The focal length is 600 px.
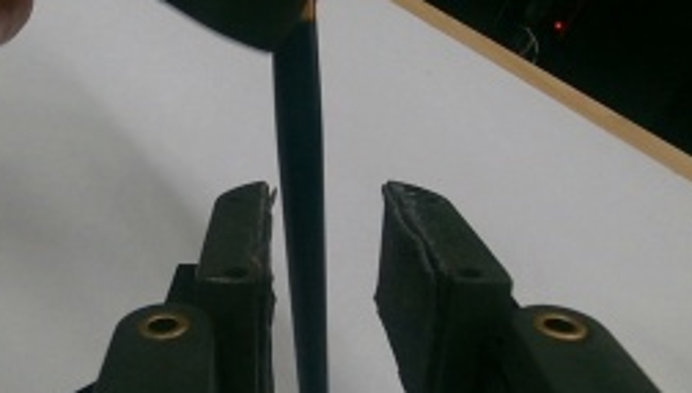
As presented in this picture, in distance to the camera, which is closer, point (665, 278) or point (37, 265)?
point (37, 265)

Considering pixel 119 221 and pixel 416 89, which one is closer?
pixel 119 221

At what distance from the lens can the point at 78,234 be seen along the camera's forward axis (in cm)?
20.1

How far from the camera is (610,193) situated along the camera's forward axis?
342mm

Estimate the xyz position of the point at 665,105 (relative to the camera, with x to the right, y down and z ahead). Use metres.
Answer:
(0.759, -0.215, 1.526)

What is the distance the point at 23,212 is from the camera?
0.201m

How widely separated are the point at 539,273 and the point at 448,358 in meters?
0.199

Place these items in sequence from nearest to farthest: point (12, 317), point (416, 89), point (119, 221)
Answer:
1. point (12, 317)
2. point (119, 221)
3. point (416, 89)

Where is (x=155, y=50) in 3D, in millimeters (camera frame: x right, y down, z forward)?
(-105, -80, 320)

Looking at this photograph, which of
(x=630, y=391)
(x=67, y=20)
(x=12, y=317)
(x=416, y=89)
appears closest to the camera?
(x=630, y=391)

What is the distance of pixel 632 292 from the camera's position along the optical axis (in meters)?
0.275

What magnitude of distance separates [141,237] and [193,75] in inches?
5.10

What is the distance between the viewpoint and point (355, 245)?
0.795ft

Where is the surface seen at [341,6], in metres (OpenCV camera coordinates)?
(-0.004, -0.141, 0.454)

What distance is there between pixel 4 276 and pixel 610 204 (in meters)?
0.292

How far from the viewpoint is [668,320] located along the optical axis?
266mm

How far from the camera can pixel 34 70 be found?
272 mm

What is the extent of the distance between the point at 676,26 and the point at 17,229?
1.639m

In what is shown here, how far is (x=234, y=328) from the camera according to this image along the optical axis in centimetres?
7.1

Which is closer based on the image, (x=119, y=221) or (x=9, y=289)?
(x=9, y=289)

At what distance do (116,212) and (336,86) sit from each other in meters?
0.169

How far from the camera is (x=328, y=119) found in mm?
316

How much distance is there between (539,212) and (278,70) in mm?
243
